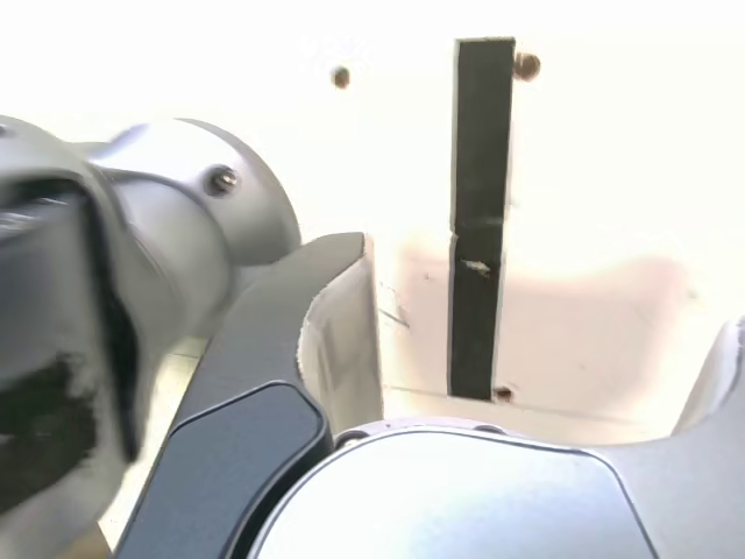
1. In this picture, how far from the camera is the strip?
roughly 17.2 cm
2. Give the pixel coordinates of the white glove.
white glove not found
